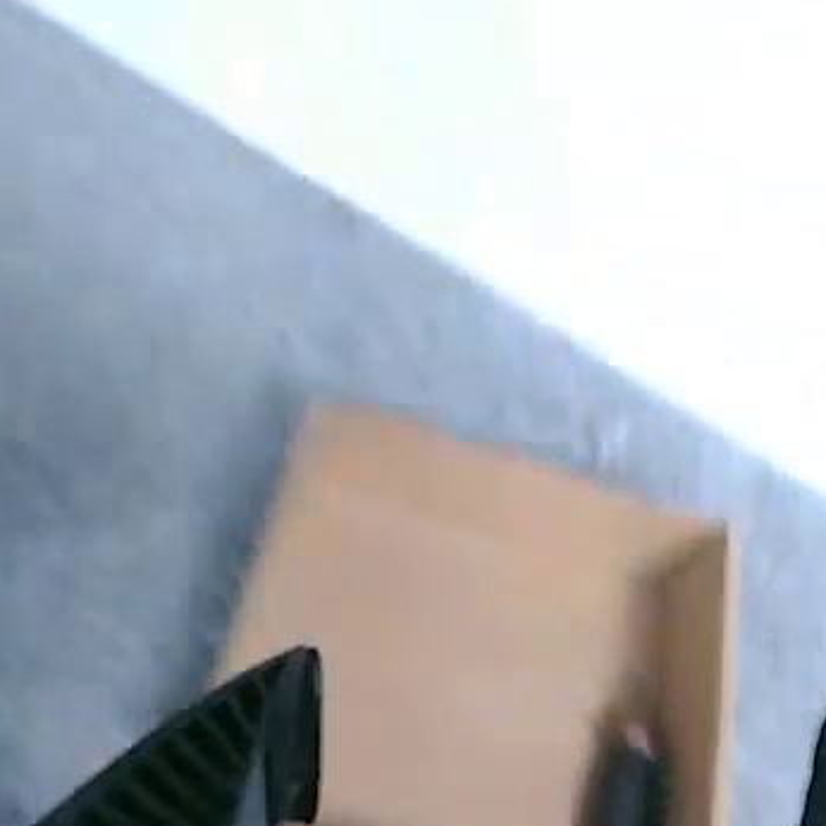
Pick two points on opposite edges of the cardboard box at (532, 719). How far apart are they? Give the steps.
Physical size: about 16.7 cm
Edge pixels: (232, 631), (727, 776)
Size in pixels = sqrt((727 - 232)^2 + (776 - 631)^2) = 516 px
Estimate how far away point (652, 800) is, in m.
0.35
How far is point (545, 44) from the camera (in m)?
0.37
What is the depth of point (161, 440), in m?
0.40
